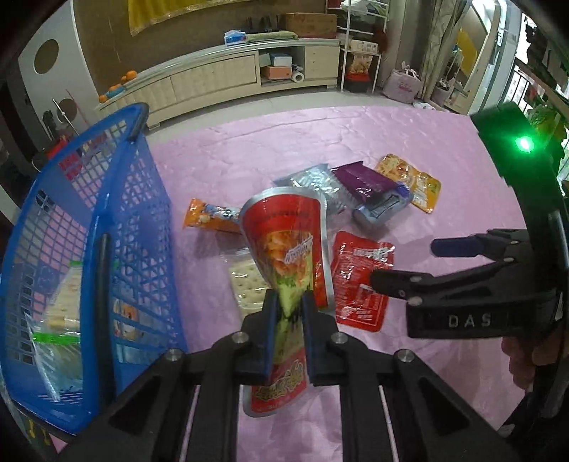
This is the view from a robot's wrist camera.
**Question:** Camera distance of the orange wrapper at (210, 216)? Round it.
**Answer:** about 0.19 m

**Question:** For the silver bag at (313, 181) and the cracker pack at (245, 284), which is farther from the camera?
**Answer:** the silver bag

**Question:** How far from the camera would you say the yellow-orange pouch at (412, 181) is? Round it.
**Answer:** about 0.25 m

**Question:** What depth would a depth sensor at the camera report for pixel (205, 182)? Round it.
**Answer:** about 0.25 m

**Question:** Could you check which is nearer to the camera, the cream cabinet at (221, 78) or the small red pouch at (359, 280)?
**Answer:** the small red pouch

